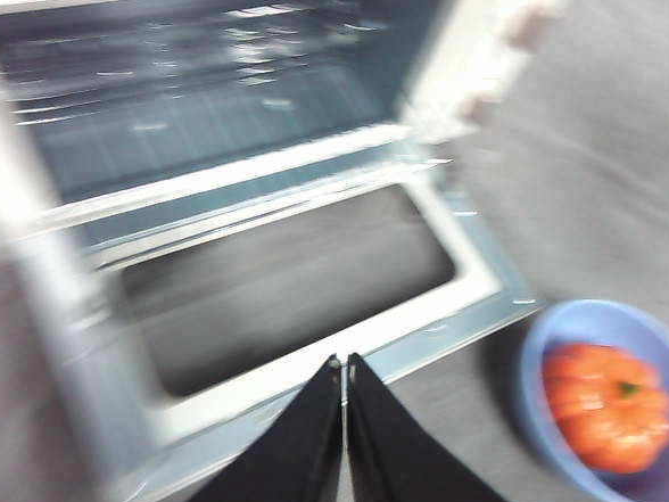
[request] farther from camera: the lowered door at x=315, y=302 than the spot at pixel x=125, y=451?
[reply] Yep
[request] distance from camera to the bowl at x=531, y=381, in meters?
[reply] 0.332
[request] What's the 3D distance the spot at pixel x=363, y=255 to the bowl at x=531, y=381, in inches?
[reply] 5.9
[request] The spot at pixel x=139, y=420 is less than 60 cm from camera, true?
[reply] Yep
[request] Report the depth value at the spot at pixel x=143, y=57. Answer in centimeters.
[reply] 38.7
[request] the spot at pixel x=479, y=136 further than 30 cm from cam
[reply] Yep
